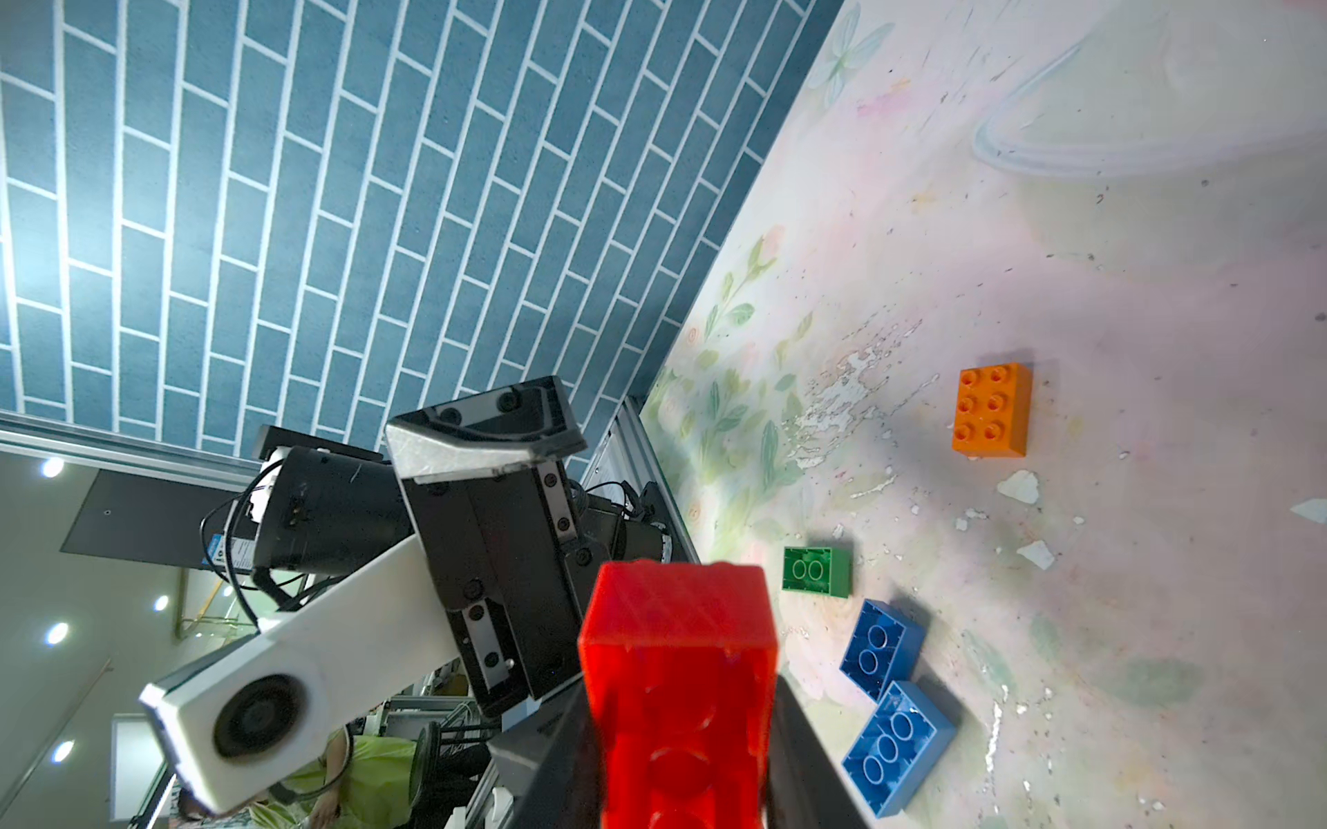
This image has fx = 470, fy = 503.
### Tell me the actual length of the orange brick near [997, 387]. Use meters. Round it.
~0.05 meters

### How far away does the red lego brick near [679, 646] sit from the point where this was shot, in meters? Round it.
~0.07 meters

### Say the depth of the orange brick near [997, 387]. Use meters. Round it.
~0.27 meters

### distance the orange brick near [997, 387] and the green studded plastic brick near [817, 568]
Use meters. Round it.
~0.16 meters

